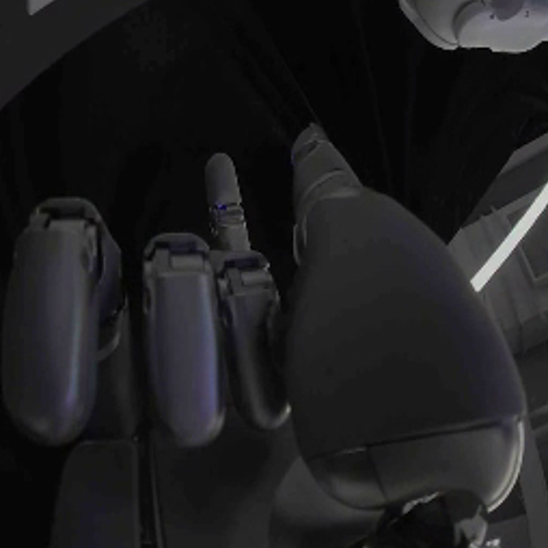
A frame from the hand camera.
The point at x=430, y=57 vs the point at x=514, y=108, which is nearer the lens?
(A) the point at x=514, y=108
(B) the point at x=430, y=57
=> (B)
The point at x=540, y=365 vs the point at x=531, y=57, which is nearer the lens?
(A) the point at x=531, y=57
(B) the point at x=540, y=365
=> (A)
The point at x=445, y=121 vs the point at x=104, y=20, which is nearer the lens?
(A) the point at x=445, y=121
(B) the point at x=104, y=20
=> (B)
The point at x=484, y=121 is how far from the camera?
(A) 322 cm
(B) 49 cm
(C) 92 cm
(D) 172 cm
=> (C)
